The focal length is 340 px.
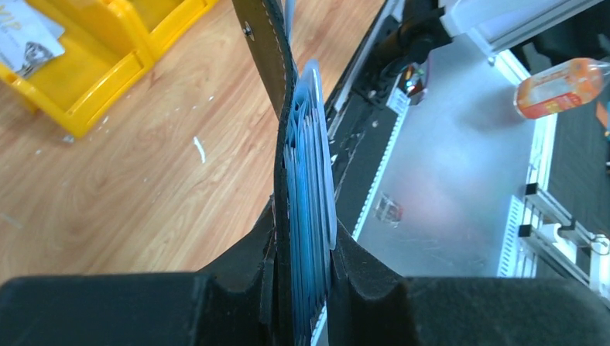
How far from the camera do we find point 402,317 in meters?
0.033

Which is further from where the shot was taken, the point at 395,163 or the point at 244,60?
the point at 395,163

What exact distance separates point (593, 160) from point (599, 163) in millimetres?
115

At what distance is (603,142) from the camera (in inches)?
126.84

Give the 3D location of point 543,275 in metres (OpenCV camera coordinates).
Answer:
(0.532, 0.230, 0.729)

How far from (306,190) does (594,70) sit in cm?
86.3

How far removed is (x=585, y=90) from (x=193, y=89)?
785 mm

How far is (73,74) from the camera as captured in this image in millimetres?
366

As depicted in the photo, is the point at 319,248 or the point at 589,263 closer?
the point at 319,248

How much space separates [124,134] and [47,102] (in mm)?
90

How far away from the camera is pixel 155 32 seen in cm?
37.3

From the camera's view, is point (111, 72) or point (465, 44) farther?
point (465, 44)

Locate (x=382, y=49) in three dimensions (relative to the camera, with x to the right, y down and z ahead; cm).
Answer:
(13.3, -21.0, 56.9)

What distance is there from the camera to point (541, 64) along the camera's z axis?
88.96 inches

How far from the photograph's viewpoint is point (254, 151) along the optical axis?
1.491 ft

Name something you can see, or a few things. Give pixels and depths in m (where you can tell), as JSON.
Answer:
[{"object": "orange bottle", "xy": [567, 85], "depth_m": 0.708}, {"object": "credit cards", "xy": [313, 166], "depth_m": 0.108}, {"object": "pale card", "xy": [14, 26], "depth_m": 0.331}, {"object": "card holder", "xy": [263, 57]}]

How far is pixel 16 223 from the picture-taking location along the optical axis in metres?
0.321

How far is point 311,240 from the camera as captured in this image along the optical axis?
10.2 cm
